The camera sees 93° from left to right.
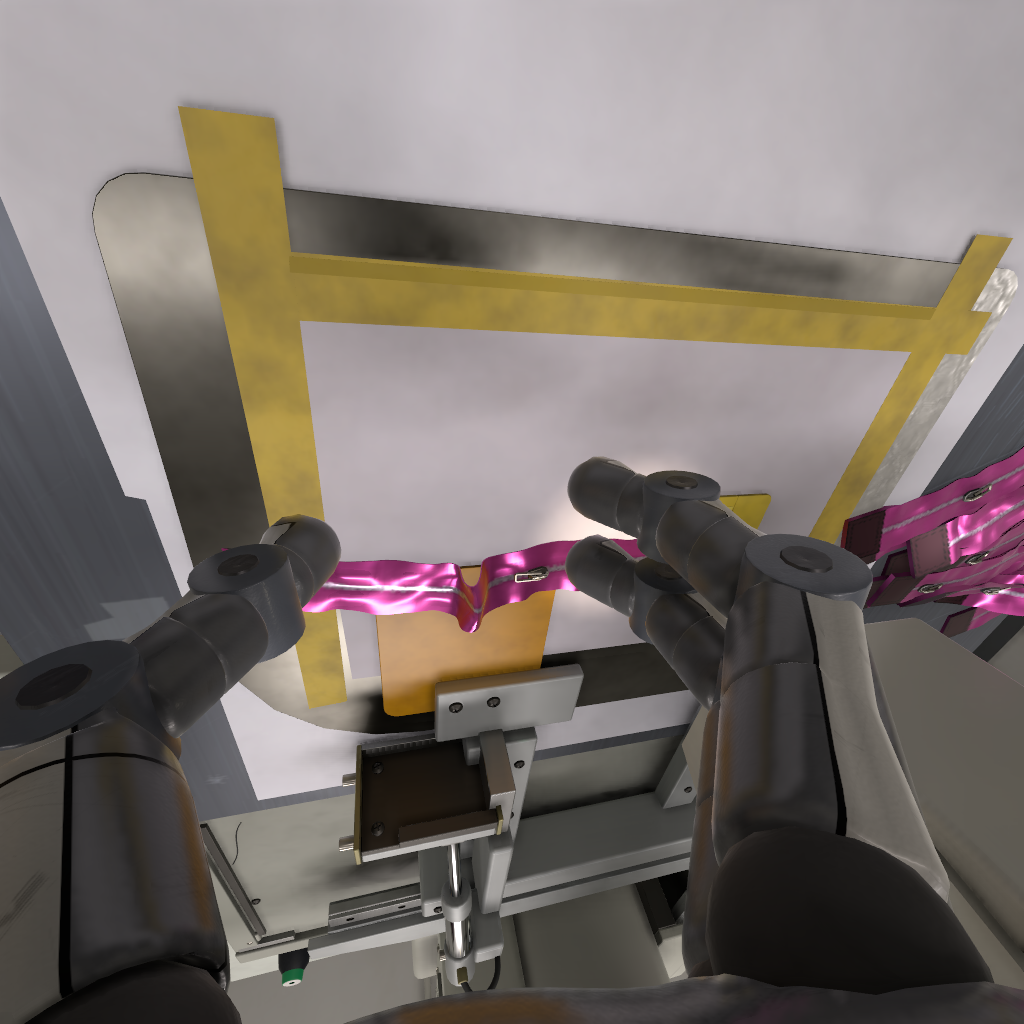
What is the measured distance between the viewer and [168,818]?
56 mm

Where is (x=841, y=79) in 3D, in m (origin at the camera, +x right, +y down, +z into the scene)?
(0.105, -0.138, 0.155)

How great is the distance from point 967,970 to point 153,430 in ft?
0.70

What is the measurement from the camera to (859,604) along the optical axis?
0.229 ft

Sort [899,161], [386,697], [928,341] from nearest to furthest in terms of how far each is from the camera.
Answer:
[899,161] → [928,341] → [386,697]

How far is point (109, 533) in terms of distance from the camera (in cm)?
18.6

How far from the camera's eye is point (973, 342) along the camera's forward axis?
22.6 cm

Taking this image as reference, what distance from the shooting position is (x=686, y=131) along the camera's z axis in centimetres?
15.3

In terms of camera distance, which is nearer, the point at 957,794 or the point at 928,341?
the point at 957,794

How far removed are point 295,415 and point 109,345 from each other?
0.06 meters

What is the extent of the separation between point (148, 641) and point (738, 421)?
0.23m

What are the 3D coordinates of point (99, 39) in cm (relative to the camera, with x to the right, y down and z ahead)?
(-9.8, -11.3, 11.5)

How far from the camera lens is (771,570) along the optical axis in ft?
0.24

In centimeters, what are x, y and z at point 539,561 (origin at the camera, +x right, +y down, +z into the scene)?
(1.4, 2.4, 23.7)

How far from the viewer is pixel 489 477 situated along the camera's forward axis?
208 mm

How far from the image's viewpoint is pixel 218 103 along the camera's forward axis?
0.13 meters

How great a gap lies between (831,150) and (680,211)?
2.20 inches

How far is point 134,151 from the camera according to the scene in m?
0.13

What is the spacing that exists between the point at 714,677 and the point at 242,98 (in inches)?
7.10

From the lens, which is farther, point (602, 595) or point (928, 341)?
point (928, 341)

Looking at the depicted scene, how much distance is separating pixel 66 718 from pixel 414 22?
170mm

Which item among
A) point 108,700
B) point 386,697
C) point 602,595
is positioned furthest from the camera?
point 386,697

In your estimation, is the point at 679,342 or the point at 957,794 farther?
the point at 679,342
